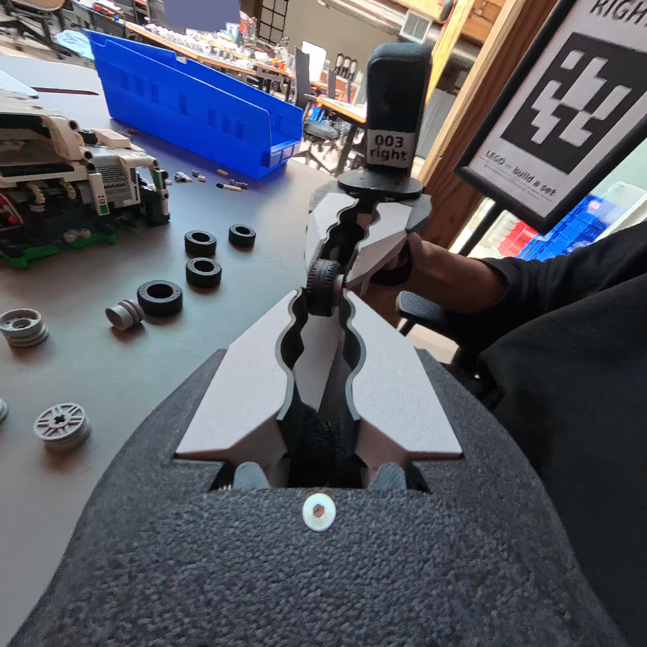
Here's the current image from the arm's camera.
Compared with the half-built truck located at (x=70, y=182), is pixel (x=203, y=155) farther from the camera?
yes

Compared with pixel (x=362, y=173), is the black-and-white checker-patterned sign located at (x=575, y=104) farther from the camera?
yes

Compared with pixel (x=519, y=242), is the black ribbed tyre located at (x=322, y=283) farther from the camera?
no

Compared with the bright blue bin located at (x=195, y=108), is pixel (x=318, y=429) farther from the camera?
no

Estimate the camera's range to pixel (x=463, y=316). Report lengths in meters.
Depth: 0.387 m.

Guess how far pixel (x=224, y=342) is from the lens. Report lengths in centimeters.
About 20.7 cm from the camera.

